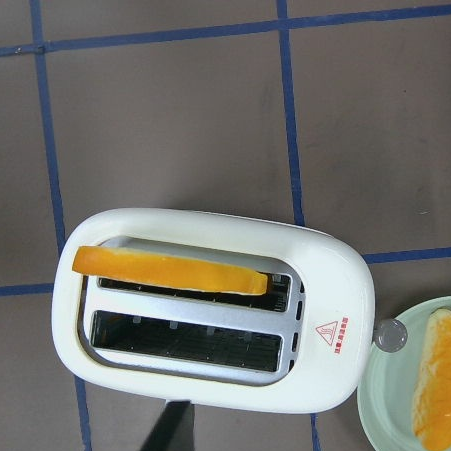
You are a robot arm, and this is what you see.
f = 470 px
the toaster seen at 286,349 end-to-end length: 21.8 cm
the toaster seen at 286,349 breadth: 13.0 cm
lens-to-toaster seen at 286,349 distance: 32.0 cm
